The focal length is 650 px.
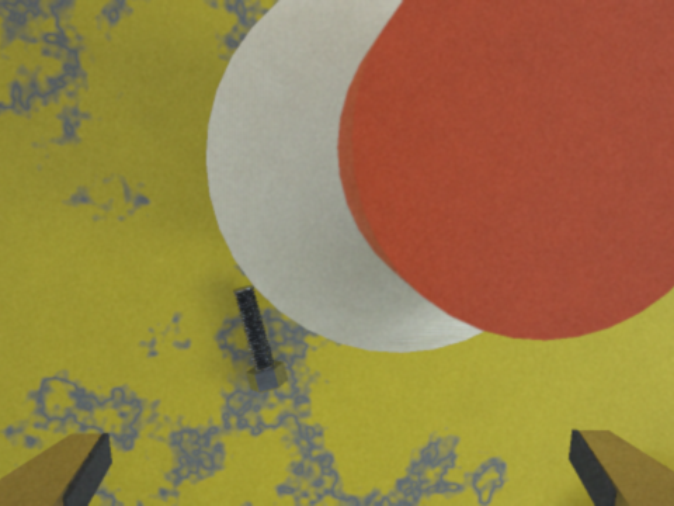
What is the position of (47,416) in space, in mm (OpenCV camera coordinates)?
(-107, 61, 243)

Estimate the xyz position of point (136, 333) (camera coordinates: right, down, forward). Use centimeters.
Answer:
(-7.4, 3.0, 24.2)

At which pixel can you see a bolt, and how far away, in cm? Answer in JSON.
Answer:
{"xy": [259, 345], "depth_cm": 23.7}

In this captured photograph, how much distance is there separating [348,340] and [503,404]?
17.1cm

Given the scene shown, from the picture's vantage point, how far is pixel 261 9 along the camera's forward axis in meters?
0.232

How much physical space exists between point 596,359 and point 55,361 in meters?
0.209

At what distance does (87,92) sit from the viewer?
23.1 cm

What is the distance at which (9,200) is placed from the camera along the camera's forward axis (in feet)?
0.764

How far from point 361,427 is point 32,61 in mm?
180

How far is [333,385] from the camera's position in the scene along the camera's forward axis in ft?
0.821

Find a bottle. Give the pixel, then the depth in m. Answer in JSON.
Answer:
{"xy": [472, 163], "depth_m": 0.047}

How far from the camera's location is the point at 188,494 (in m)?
0.251

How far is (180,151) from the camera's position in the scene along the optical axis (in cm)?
23.6

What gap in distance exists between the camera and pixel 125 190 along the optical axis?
23.6 centimetres

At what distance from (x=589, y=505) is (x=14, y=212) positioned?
0.825 ft

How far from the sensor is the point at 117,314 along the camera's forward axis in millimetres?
241
